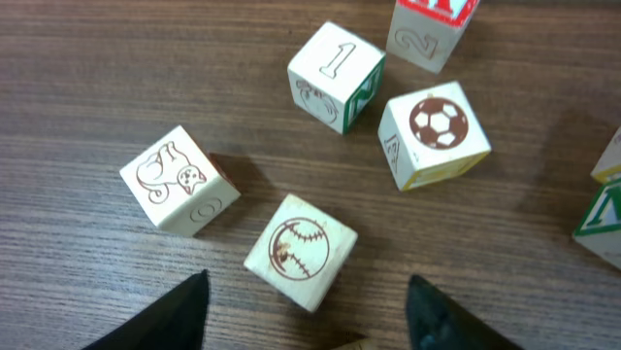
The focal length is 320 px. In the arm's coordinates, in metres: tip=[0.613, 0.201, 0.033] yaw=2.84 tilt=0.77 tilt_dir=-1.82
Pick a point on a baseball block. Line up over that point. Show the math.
Baseball block: pixel (298, 250)
Going straight down, the gripper lands at: (308, 289)
Error right in the image ≈ -0.004 m
Error up in the image ≈ 0.012 m
Image right, in the arm's axes = (cos(yaw), sin(yaw)) = (cos(2.84), sin(2.84)) = (-0.955, 0.297)
Image up, in the arm's axes = (-sin(yaw), cos(yaw)) = (-0.297, -0.955)
Move = error right · image right + error up · image up = -0.004 · (-0.955, 0.297) + 0.012 · (-0.297, -0.955) = (0.000, -0.013) m
New position = tip + move = (0.613, 0.201) + (0.000, -0.013) = (0.613, 0.188) m
Length of the move = √(0.000² + (-0.013)²) = 0.013 m
Lined up already (within 0.02 m)? 0.013 < 0.02, so yes
